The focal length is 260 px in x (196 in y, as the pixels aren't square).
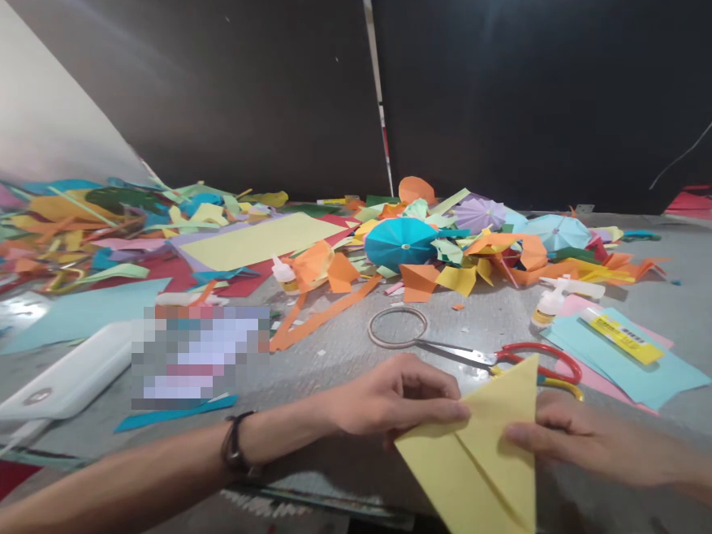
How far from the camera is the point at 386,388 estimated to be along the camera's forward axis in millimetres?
217

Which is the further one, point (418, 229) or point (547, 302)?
point (418, 229)

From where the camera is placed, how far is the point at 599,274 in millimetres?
366

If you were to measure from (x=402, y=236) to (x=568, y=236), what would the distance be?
34.5 centimetres

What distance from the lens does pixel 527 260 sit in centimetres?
38.2

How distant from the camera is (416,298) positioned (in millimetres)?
429

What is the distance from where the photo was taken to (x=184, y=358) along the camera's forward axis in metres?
0.39

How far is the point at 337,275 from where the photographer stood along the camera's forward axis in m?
0.47

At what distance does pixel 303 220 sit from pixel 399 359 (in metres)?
0.63

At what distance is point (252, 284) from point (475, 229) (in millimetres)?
460

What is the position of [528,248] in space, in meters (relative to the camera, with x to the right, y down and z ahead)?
(0.291, -0.044, 0.390)

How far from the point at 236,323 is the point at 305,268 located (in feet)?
0.44

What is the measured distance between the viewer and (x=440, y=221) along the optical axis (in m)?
0.56

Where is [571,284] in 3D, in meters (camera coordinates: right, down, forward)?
(0.358, 0.038, 0.365)

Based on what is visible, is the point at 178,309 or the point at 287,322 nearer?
the point at 287,322

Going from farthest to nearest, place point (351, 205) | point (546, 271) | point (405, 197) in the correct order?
1. point (351, 205)
2. point (405, 197)
3. point (546, 271)

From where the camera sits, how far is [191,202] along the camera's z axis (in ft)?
2.90

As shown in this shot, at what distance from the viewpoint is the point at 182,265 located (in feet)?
2.16

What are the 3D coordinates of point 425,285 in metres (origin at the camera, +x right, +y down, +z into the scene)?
(0.117, 0.042, 0.433)

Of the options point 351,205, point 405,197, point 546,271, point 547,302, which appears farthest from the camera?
point 351,205

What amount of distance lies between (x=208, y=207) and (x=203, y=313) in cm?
43.3

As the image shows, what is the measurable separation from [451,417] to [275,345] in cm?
27.1

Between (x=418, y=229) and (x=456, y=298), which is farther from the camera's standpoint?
(x=418, y=229)
